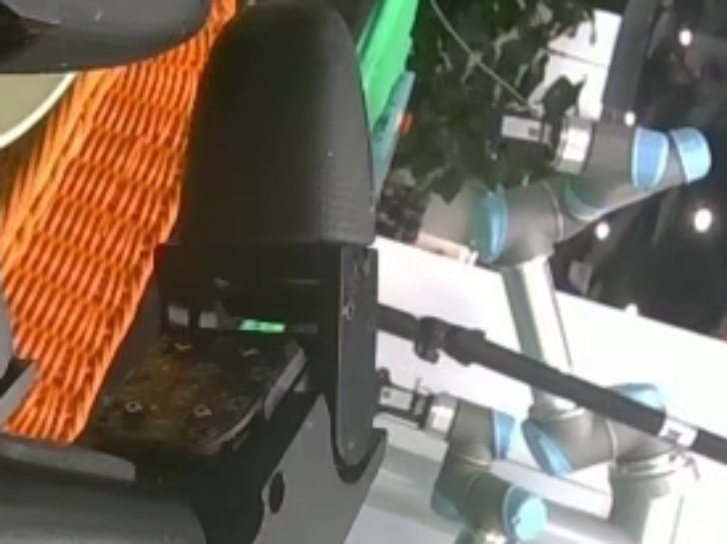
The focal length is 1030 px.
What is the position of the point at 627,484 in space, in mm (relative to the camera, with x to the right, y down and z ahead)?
(421, 345, 1738)

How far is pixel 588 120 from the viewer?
1.31 meters

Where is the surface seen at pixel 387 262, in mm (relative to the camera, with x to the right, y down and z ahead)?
(40, -18, 2033)

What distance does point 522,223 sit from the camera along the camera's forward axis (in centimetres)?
165.6

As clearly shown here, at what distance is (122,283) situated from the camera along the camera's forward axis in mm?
487

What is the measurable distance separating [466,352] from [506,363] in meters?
0.04

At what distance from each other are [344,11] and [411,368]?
1.00 metres

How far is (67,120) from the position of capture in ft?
1.01

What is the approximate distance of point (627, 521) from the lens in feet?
5.65

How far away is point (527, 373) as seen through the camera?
3.230 ft

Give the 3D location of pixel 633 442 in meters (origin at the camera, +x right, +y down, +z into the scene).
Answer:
(0.430, 0.277, 1.742)

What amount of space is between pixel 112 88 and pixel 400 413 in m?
1.11

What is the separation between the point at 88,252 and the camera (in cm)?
48.2

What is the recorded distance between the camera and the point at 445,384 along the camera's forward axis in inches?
76.77

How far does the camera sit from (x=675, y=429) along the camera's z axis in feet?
3.25
